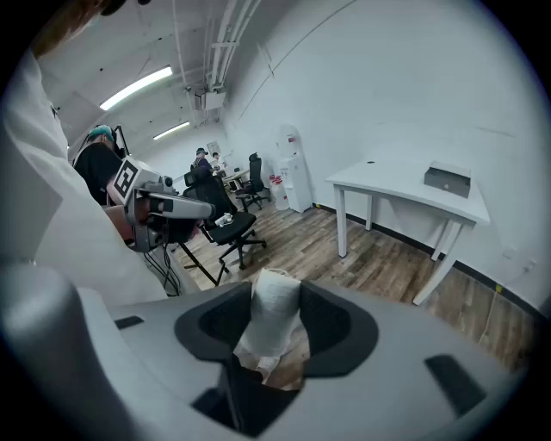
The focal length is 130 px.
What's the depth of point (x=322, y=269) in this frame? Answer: around 1.035 meters
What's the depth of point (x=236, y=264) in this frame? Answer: around 1.389 meters
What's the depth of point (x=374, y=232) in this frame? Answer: around 1.111 meters
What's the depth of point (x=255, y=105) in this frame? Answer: around 1.802 meters
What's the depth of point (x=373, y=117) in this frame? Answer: around 0.695 meters
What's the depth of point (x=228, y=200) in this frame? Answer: around 1.482 meters
